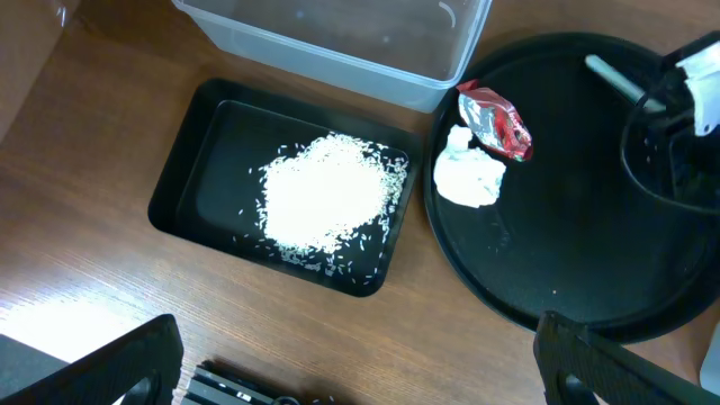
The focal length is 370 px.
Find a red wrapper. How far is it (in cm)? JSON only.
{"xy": [488, 113], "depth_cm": 40.8}
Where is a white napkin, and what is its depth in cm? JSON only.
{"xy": [468, 173], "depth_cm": 40.1}
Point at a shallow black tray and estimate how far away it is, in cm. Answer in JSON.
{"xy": [243, 122], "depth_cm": 44.9}
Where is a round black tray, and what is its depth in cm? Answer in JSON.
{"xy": [578, 249], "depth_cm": 41.4}
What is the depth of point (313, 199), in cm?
43.1
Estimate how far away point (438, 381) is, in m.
0.40
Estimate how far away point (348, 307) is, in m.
0.41
